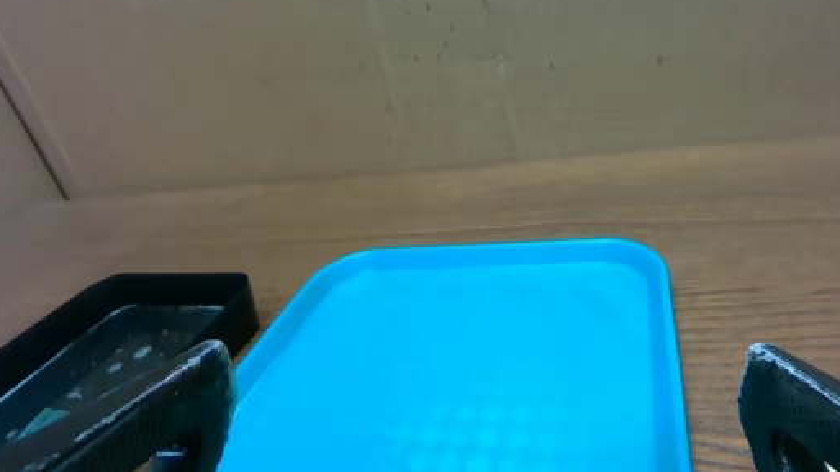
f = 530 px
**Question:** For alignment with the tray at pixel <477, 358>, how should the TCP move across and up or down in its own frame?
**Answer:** 0.6 centimeters to the left and 18.6 centimeters down

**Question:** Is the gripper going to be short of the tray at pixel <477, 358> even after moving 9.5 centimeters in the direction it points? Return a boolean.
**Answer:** True

